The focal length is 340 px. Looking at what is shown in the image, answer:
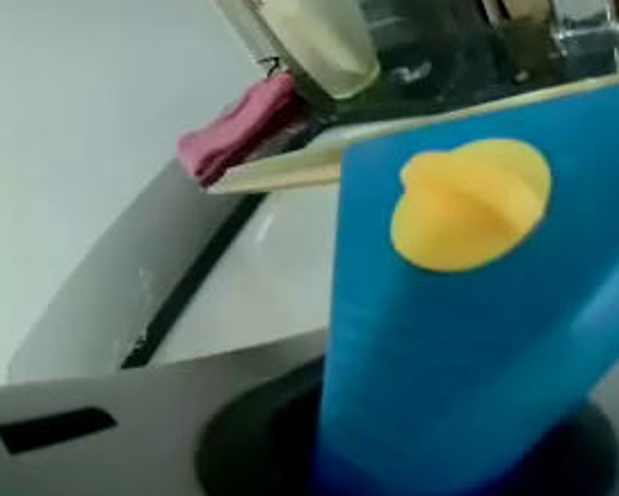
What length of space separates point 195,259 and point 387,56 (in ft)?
0.754

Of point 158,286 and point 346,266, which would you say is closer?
point 346,266

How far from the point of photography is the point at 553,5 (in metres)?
0.128

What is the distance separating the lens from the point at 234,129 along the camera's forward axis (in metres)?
0.337

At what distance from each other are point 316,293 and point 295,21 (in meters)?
0.205

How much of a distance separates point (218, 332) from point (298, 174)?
11.3cm

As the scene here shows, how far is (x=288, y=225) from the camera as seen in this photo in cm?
22.2

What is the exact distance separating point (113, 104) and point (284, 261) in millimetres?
2013

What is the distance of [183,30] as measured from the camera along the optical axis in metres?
1.851

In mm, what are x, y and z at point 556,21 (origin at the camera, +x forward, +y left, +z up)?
(136, -141, 129)

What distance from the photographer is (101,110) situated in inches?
67.61

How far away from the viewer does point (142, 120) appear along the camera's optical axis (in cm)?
186.2

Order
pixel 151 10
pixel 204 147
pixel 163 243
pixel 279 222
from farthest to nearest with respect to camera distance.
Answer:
pixel 151 10, pixel 204 147, pixel 163 243, pixel 279 222

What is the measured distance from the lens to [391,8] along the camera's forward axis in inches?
18.69

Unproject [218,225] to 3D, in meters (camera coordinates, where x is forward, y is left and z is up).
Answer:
(0.258, 0.066, 0.015)

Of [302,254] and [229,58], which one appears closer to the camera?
[302,254]

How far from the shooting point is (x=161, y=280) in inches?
10.05
